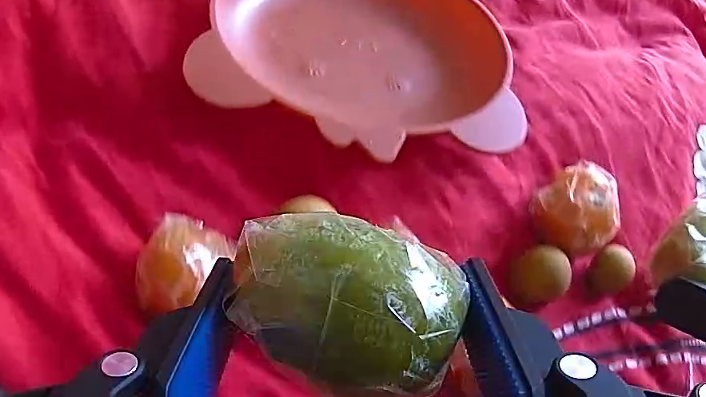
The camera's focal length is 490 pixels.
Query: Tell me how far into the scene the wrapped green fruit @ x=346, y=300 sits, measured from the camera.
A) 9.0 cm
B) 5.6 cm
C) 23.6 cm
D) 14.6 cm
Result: A
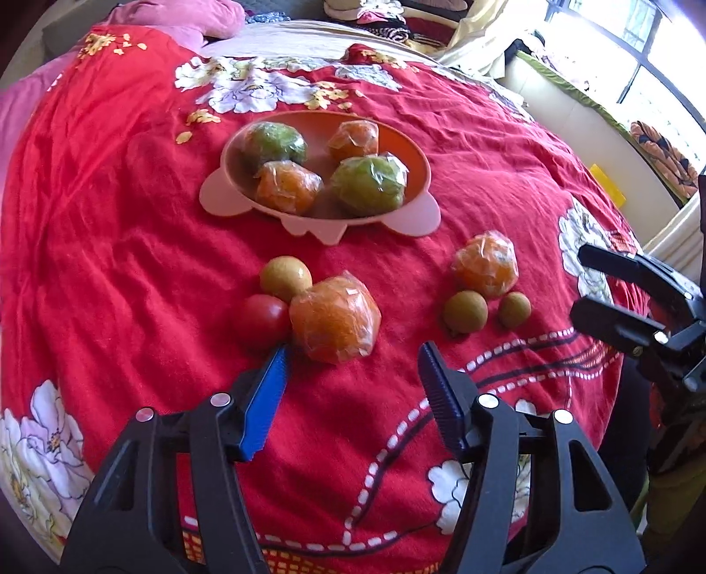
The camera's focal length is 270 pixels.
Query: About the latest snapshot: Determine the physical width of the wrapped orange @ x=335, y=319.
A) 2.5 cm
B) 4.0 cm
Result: B
